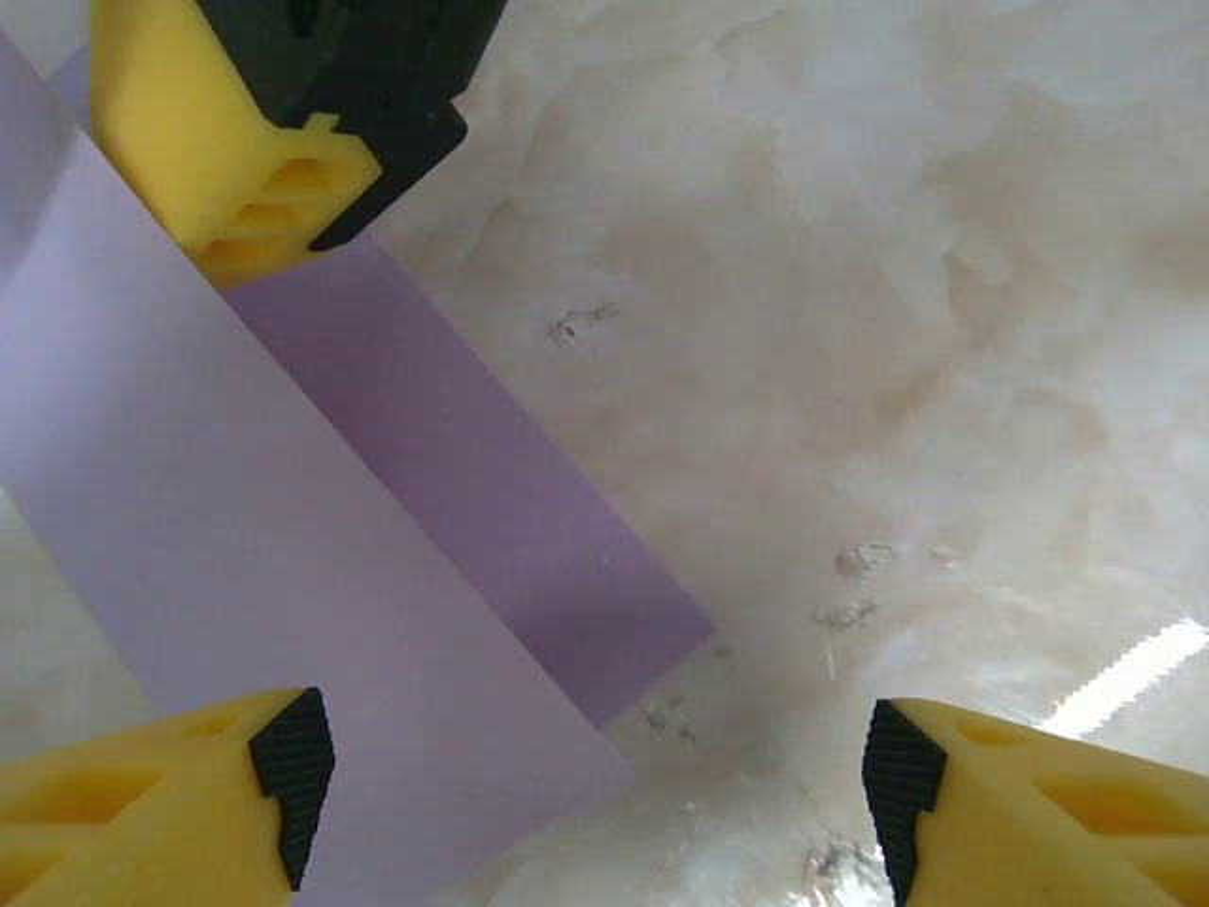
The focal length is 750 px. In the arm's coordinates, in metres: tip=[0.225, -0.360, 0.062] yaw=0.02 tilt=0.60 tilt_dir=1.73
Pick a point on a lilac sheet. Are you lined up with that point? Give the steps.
Lilac sheet: at (384, 367)
Where the gripper would land if it went straight down: (621, 675)
Gap right in the image ≈ -0.050 m
Gap up in the image ≈ 0.062 m
Image right, in the arm's axes = (cos(yaw), sin(yaw)) = (cos(0.02), sin(0.02)) = (1.000, 0.020)
Image up, in the arm's axes = (-sin(yaw), cos(yaw)) = (-0.020, 1.000)
Move = gap right × image right + gap up × image up = -0.050 × (1.000, 0.020) + 0.062 × (-0.020, 1.000) = (-0.051, 0.061) m
Goal = tip + move = (0.225, -0.360) + (-0.051, 0.061) = (0.174, -0.299) m
Distance to move = √((-0.051)² + 0.061²) = 0.080 m
Lined up (within 0.02 m)? 0.080 ≥ 0.02, so no
